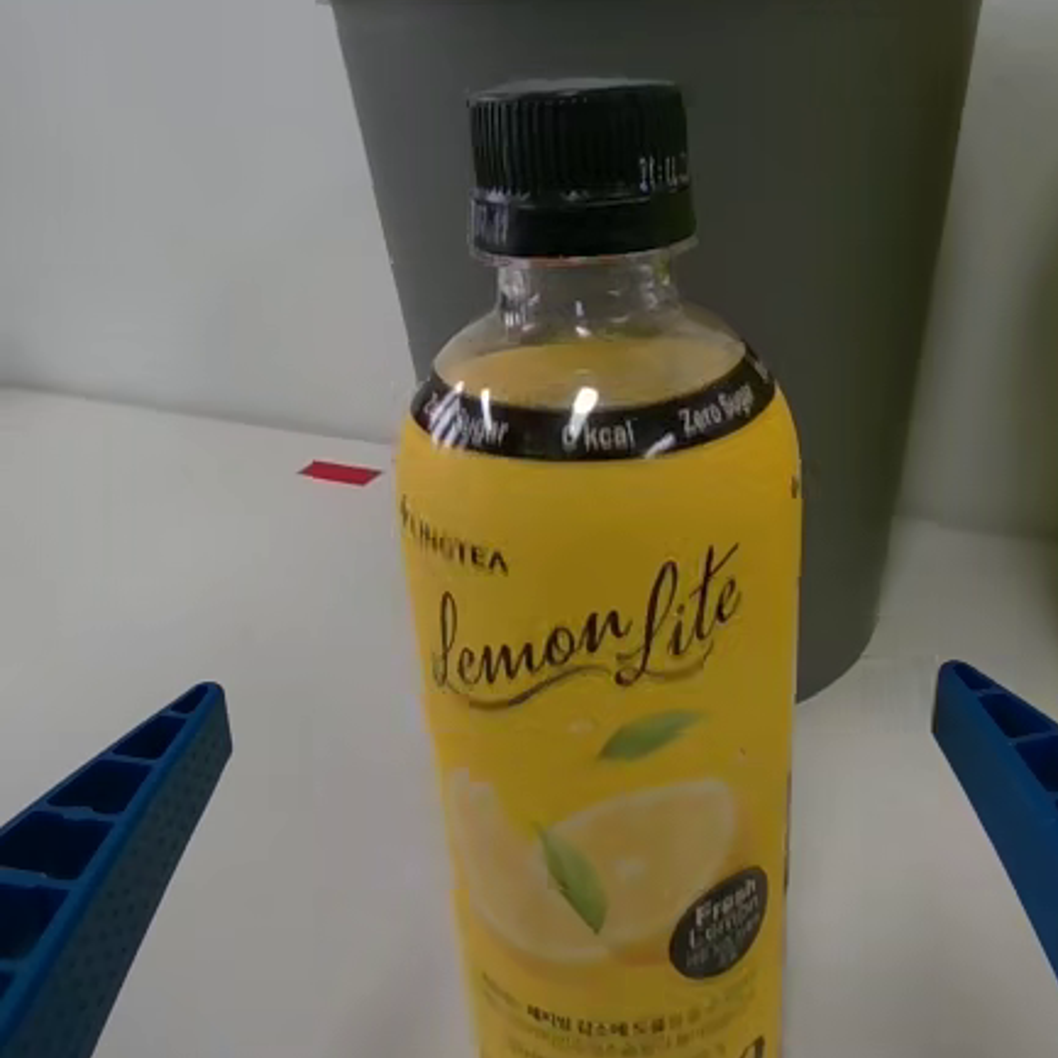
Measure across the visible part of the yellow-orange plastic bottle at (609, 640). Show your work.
True size: about 5.8 cm
Edge pixels: (416, 640), (797, 640)
Size in pixels = 797 - 416 = 381 px
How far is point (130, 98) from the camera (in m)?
0.528
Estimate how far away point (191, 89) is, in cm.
50.8
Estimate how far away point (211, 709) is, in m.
0.145
